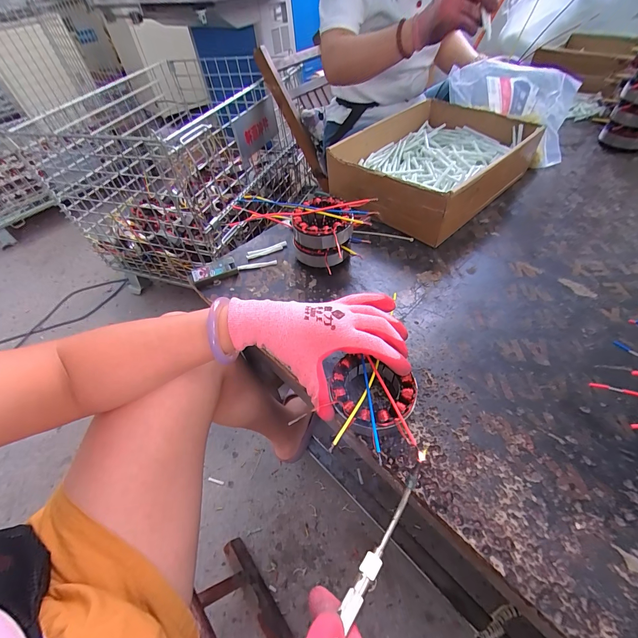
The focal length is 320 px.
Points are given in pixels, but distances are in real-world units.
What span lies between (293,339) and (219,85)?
5.468 ft

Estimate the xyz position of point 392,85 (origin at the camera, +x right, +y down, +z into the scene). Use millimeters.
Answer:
(197, -624, 843)

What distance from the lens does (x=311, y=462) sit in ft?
2.759

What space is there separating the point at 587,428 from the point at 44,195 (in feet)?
7.366

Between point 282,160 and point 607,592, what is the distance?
138.2cm

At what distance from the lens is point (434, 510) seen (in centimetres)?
27.7

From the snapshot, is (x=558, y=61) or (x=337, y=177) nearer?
(x=337, y=177)

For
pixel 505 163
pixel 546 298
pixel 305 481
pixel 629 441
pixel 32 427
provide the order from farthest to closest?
pixel 305 481
pixel 505 163
pixel 546 298
pixel 629 441
pixel 32 427

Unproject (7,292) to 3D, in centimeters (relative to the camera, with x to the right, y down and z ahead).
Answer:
(-146.9, -12.7, 148.9)

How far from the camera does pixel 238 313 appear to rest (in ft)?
0.988

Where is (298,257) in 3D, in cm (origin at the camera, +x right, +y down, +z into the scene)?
(-3.3, -10.0, 51.2)

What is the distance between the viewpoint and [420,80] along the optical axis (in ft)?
2.888

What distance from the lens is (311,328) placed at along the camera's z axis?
0.984ft

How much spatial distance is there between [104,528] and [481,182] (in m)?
0.639

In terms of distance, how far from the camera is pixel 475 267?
46.8cm

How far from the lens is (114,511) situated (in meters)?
0.320

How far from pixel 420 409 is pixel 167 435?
27.6cm

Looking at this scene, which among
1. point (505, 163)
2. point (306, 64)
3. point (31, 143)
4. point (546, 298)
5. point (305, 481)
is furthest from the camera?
point (306, 64)

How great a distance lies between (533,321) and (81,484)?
0.538m

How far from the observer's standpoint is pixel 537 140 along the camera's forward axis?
55.7cm

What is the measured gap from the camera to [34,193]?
1621 mm

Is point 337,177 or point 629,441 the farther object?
point 337,177

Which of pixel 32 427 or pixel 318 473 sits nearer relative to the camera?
pixel 32 427
